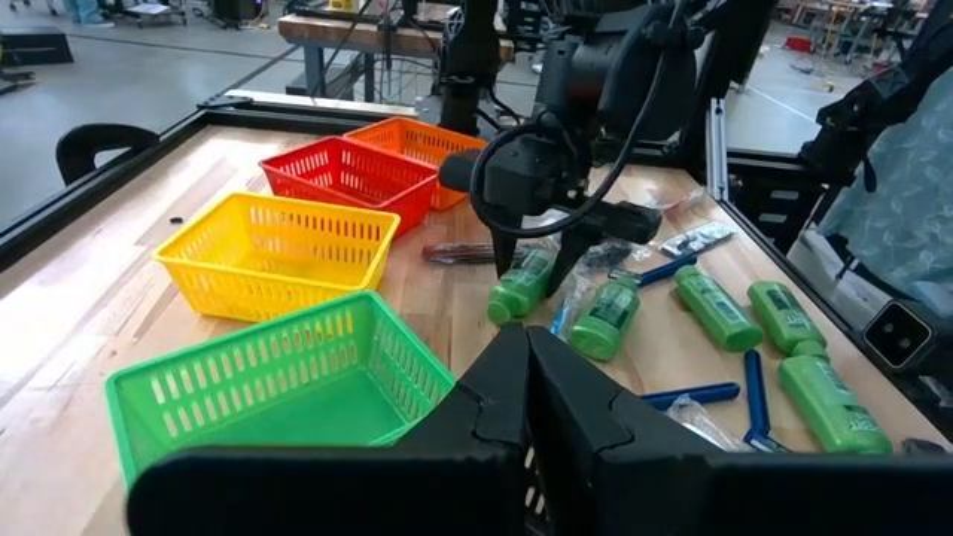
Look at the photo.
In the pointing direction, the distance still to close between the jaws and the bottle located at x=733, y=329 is 263 millimeters.
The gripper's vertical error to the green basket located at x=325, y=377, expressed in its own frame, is 123 millimeters down.
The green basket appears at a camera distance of 326 millimeters.
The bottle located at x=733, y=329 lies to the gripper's right.
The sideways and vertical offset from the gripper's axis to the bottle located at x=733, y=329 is 200 millimeters right and 125 millimeters down.
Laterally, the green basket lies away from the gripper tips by 115 millimeters left.
